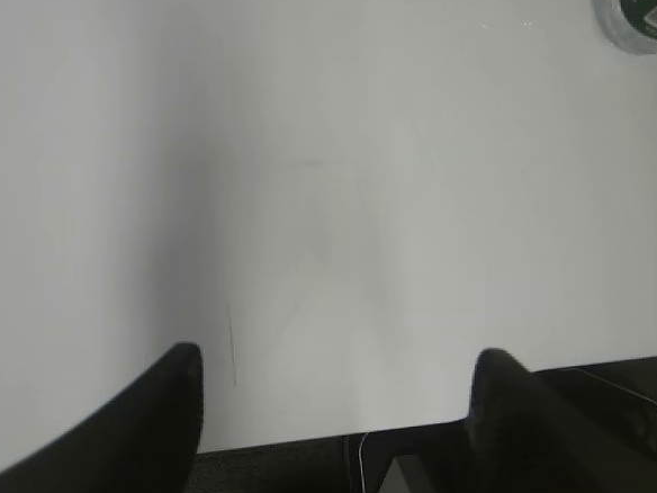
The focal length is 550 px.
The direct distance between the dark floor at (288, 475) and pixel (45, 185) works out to 82.9 centimetres.
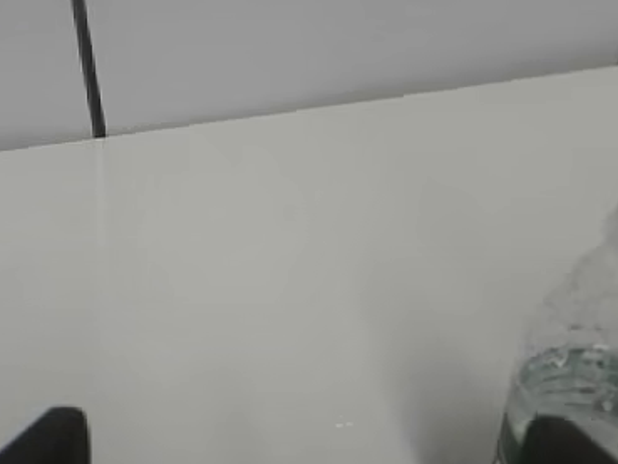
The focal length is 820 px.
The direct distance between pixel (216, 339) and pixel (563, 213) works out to 21.4 centimetres.
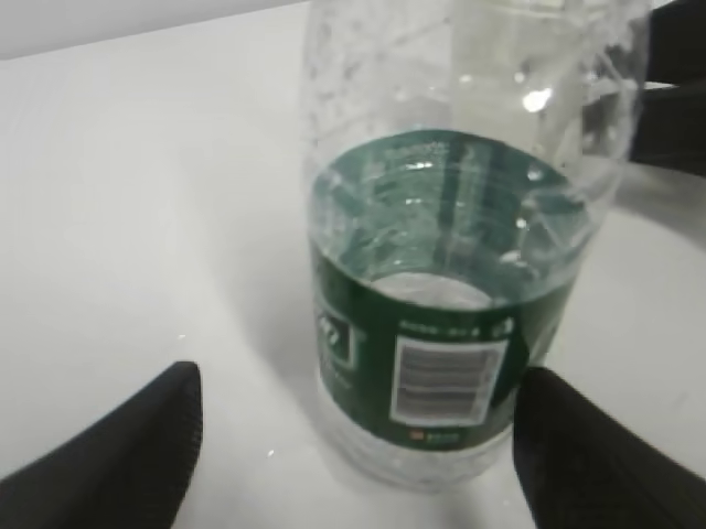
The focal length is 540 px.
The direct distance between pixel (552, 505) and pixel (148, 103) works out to 29.3 centimetres.
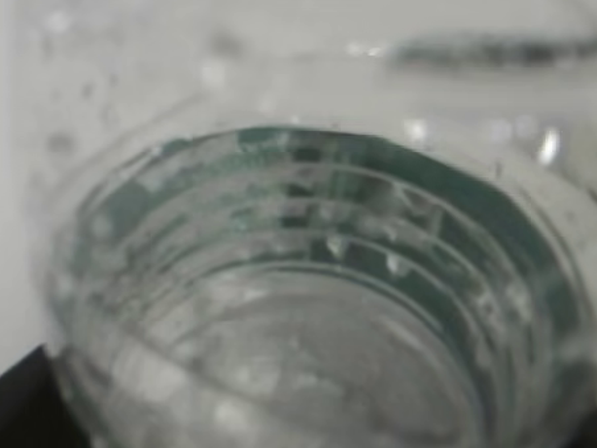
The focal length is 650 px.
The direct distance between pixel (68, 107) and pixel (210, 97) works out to 5.3 centimetres.
